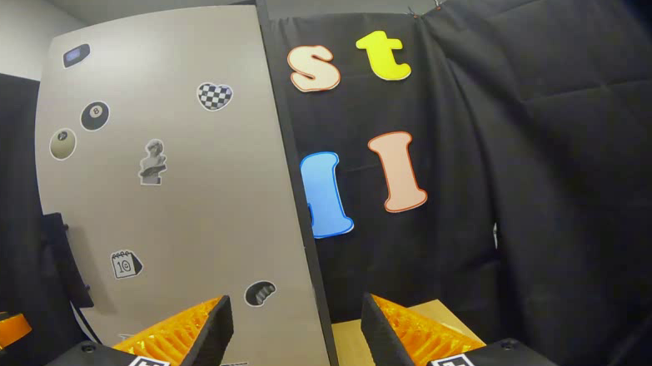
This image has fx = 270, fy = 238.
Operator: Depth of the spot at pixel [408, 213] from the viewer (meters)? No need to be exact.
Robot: 0.91 meters
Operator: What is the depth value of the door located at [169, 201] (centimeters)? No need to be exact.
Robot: 32 centimeters
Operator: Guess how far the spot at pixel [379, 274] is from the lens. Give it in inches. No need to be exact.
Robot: 35 inches
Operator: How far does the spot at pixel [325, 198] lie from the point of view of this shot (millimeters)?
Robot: 864 millimeters
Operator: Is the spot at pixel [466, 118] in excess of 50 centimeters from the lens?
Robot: Yes
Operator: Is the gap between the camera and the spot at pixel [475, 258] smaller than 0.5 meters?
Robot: No
